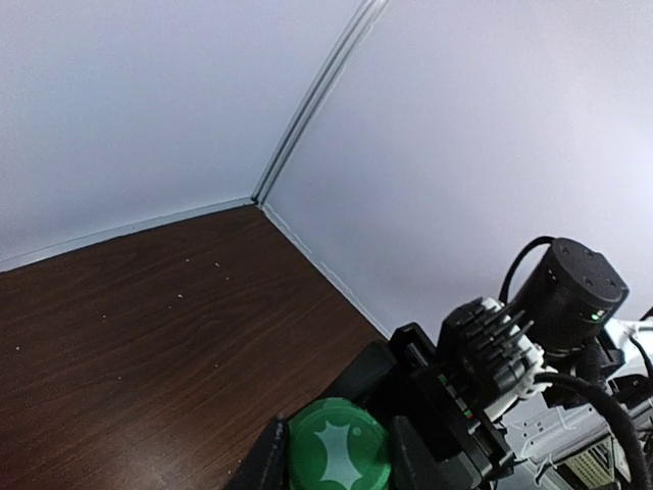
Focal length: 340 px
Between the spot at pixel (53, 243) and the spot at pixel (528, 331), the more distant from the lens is the spot at pixel (53, 243).
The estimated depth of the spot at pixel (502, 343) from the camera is 4.3 inches.
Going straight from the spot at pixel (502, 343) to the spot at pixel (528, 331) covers 3.8 inches.
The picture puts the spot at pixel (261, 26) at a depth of 18.9 inches.
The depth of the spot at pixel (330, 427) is 3.3 inches.
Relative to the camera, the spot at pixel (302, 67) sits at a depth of 25.2 inches.
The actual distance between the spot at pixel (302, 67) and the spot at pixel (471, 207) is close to 17.6 inches.
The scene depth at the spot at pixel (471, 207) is 24.7 inches.
